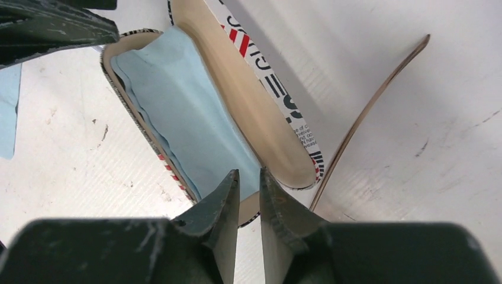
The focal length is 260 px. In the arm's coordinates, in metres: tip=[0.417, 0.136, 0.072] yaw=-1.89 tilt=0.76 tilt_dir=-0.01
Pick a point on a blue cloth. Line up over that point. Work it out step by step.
Blue cloth: pixel (171, 91)
Where the gripper would land: (264, 160)
Gap right in the image: about -0.065 m
Gap up in the image: about 0.050 m
Image right, in the arm's axes = (cos(yaw), sin(yaw)) = (cos(-1.89), sin(-1.89)) = (-0.314, -0.949)
Image up, in the arm's axes = (-sin(yaw), cos(yaw)) = (0.949, -0.314)
Move = gap right * image right + gap up * image up = -0.065 * (-0.314, -0.949) + 0.050 * (0.949, -0.314) = (0.068, 0.046) m
New position = tip + move = (0.417, 0.136) + (0.068, 0.046) = (0.485, 0.182) m
Length of the move = sqrt(0.068^2 + 0.046^2) = 0.082 m
Lined up before the move (within 0.02 m)? 0.082 >= 0.02, so no
